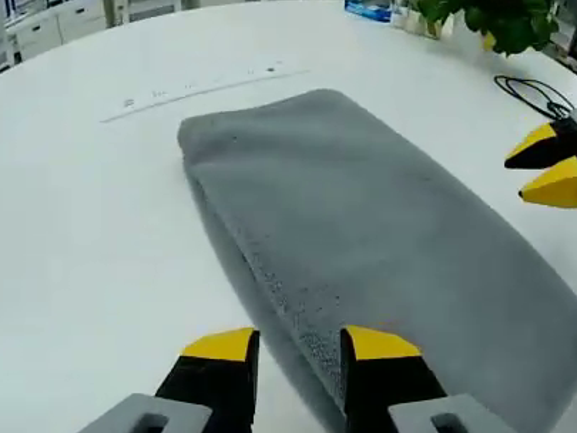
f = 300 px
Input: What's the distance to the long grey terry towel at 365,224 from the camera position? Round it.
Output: I'd say 0.20 meters.
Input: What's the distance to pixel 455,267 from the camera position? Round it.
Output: I'd say 0.18 meters.
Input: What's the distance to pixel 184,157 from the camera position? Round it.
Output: I'd say 0.24 meters.
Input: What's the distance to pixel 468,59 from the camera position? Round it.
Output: I'd say 0.56 meters.
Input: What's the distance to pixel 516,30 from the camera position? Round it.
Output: I'd say 0.40 meters.
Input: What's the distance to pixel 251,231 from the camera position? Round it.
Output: I'd say 0.19 meters.
